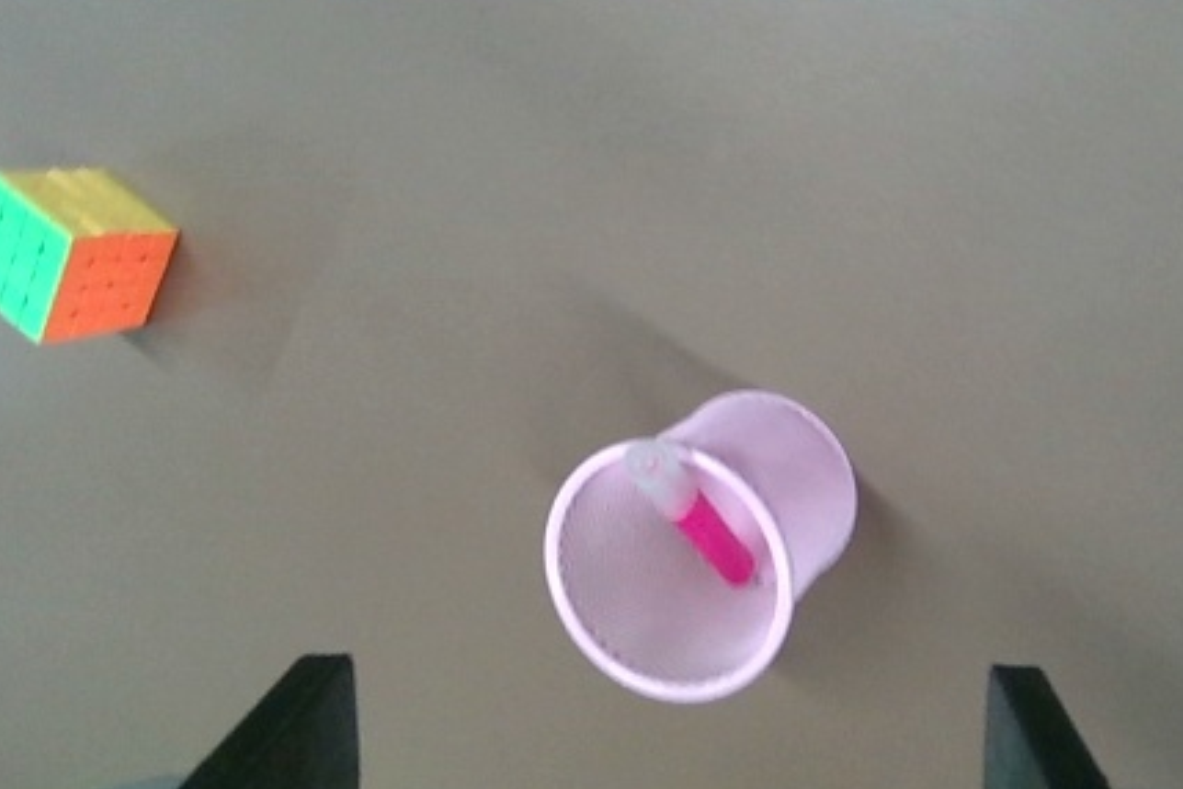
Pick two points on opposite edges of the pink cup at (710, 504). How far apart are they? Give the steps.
Actual span ≈ 12.2 cm
Edge pixels: (604, 672), (779, 398)
Span in the image = √((779 − 604)² + (672 − 398)²) = 325 px
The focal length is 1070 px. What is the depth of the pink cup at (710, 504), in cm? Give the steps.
Distance = focal length × actual span ÷ span in the image = 1070 × 12.2 ÷ 325 = 40.2 cm
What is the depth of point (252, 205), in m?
0.513
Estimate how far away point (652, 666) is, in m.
0.370
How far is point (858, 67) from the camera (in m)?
0.400
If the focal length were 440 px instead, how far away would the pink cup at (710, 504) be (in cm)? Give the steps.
Distance = focal length × actual span ÷ span in the image = 440 × 12.2 ÷ 325 = 16.5 cm
